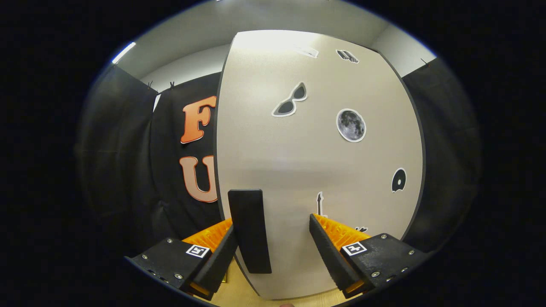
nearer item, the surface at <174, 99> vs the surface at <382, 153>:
The surface at <382, 153>.
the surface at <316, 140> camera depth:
158 millimeters.
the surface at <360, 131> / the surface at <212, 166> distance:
673 millimeters.
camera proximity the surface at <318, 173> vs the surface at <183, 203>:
The surface at <318, 173>.
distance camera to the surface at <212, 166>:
662 millimeters.
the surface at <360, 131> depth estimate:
162 millimeters.
